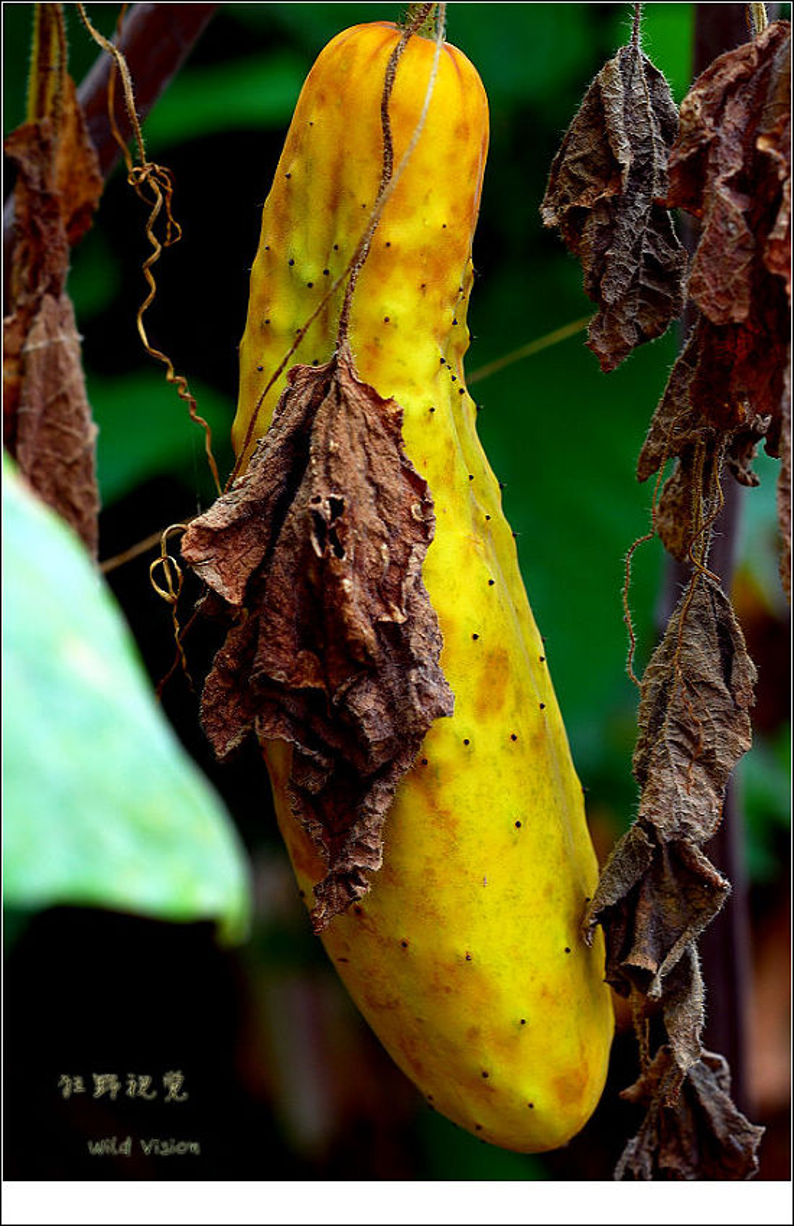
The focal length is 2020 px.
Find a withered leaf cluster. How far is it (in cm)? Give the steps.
Position in the image: (677, 883)
Opposite edges: (669, 1177), (699, 575)
Span in pixels = sqrt((699 - 669)^2 + (1177 - 575)^2) = 603 px
Actual span ≈ 12.4 cm
Distance = focal length * actual span / span in pixels = 2020 * 12.4 / 603 = 41.5 cm
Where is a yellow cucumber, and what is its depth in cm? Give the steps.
Position in the image: (503, 742)
Opposite edges: (355, 32), (520, 1150)
Span in pixels = sqrt((520 - 355)^2 + (1150 - 32)^2) = 1130 px
Actual span ≈ 22.5 cm
Distance = focal length * actual span / span in pixels = 2020 * 22.5 / 1130 = 40.2 cm
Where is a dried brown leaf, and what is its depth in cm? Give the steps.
Position in the image: (325, 614)
Opposite edges: (316, 371), (338, 909)
Span in pixels = sqrt((338 - 316)^2 + (909 - 371)^2) = 538 px
Actual span ≈ 10.1 cm
Distance = focal length * actual span / span in pixels = 2020 * 10.1 / 538 = 37.9 cm
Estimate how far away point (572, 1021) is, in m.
0.419
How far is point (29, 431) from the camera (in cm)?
49.4
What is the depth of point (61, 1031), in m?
0.586
